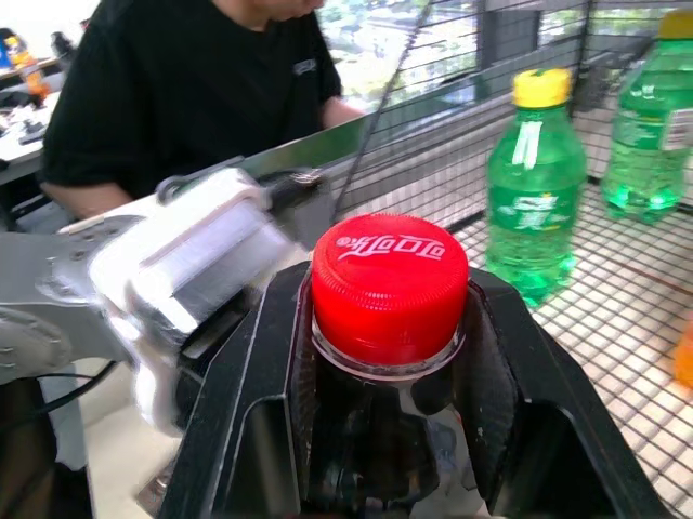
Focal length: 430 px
* **point (349, 303) depth:** 6.9 centimeters
* **point (618, 362) depth:** 26.1 centimeters
* **point (319, 391) depth:** 8.2 centimeters
* **point (583, 323) depth:** 28.8 centimeters
* **point (345, 344) depth:** 7.3 centimeters
* **point (629, 85) depth:** 32.4 centimeters
* **estimated depth of point (609, 238):** 35.2 centimeters
